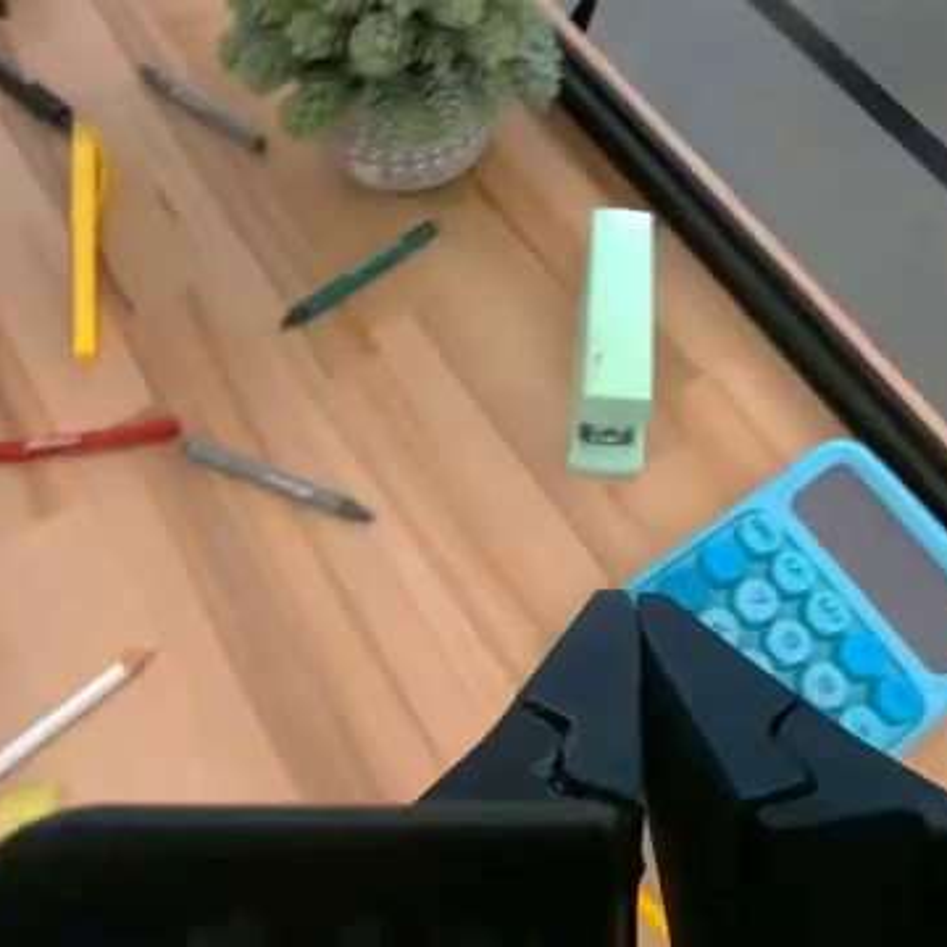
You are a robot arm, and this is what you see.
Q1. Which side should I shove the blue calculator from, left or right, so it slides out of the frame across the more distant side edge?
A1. right

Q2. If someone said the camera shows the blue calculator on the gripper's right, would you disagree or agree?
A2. agree

